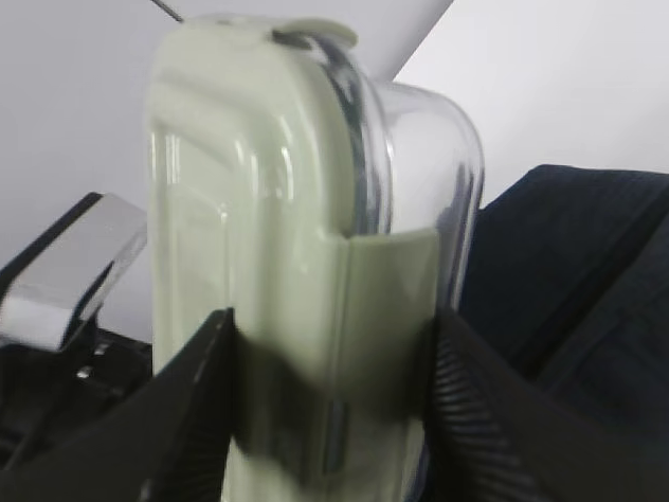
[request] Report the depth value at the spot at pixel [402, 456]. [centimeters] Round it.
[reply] approximately 12 cm
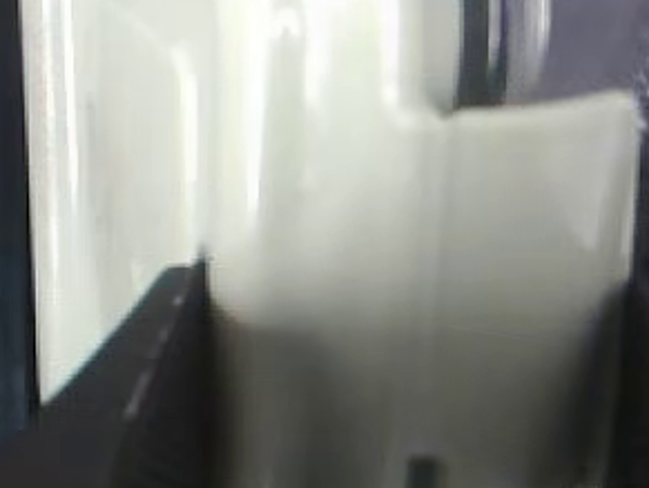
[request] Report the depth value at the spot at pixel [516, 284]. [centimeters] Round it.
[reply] approximately 10 cm
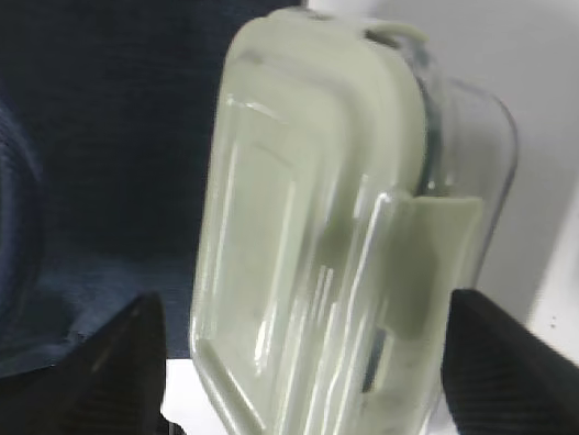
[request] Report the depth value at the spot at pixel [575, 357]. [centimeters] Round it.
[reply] approximately 14 cm
